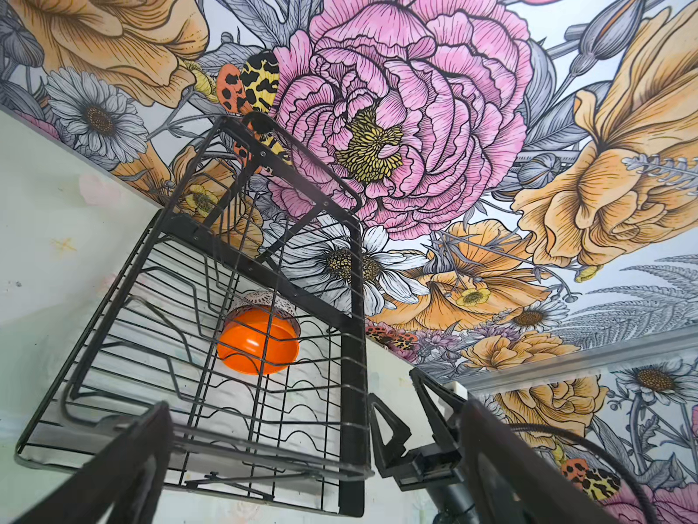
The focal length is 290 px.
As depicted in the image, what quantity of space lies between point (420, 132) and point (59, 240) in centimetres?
47.4

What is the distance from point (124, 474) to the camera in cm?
6.7

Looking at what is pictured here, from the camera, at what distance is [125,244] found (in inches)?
15.21

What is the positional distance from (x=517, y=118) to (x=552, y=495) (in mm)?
404

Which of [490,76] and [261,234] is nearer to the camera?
[490,76]

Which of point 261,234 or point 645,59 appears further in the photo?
point 261,234

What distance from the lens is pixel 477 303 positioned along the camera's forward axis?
0.644 metres

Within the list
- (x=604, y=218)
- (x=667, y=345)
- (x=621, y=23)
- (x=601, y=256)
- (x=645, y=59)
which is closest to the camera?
(x=621, y=23)

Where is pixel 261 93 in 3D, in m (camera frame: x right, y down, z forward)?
(-0.111, -0.195, 0.348)

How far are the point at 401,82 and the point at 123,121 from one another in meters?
0.375

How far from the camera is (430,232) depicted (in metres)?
0.504

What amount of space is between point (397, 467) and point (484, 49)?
0.450 m

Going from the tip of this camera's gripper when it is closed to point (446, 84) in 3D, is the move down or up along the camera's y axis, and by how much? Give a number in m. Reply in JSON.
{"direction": "up", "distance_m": 0.239}

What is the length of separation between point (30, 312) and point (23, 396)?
0.081 m

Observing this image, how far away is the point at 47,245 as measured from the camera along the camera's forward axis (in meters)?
0.317

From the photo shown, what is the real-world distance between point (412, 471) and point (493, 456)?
0.316 m

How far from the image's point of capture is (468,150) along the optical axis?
0.403m

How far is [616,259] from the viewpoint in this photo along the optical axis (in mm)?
543

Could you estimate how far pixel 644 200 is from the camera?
460 millimetres

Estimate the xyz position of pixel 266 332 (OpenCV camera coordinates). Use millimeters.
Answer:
(-112, 87, 383)

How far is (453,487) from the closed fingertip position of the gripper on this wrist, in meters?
0.322

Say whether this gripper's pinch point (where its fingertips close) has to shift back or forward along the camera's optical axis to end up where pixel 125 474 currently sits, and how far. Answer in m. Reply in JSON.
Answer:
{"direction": "back", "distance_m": 0.028}

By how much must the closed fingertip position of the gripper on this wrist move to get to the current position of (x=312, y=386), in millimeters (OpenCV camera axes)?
(-55, 152, 414)

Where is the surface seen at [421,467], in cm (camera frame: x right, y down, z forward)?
(7.8, 21.6, 34.8)

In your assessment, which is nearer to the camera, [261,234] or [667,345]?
[261,234]

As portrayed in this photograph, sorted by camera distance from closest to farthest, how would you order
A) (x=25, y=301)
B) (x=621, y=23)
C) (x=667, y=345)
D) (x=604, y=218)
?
(x=25, y=301) → (x=621, y=23) → (x=604, y=218) → (x=667, y=345)

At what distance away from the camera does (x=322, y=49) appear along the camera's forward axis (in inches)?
12.49
